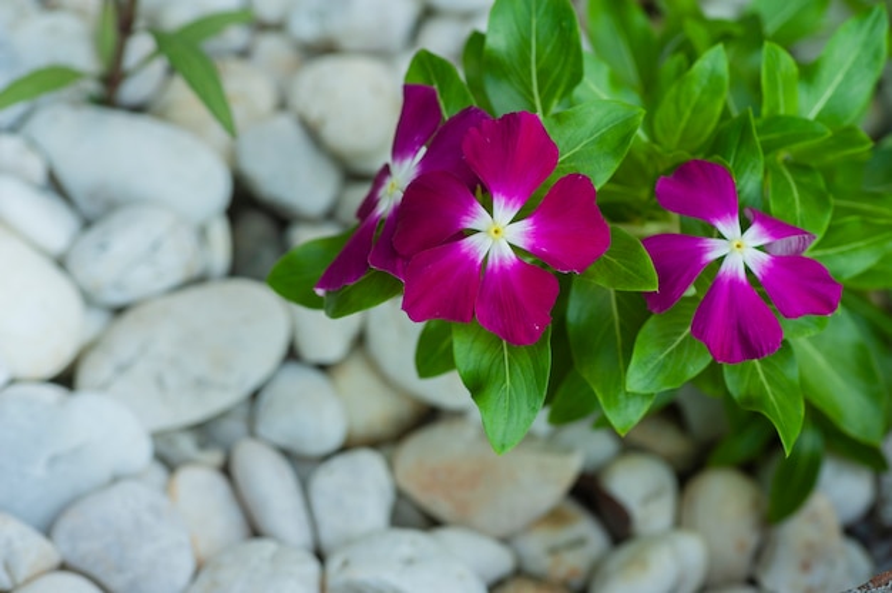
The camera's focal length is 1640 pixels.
The span of the pink flower petal located at <510, 158> from edge to edge is 17 mm.
The distance from the camera to the pink flower petal located at <510, 158> is 303 mm.
Along its longest axis, the small gray stone located at <271, 493> measures 31 mm.
